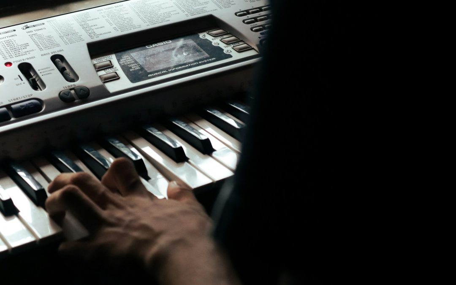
gripper aperture needed for the piano key at (168, 164)? Report lengths in mm.

18

Would a ruler show the slider control at (32, 76) as wider than 38 mm? Answer yes or no.

No.

How long is the black button at (26, 108) please? Report lengths in mm.

33

How long is the lcd display screen at (169, 55), measured along its longest visible side? Report lengths in mm.

83

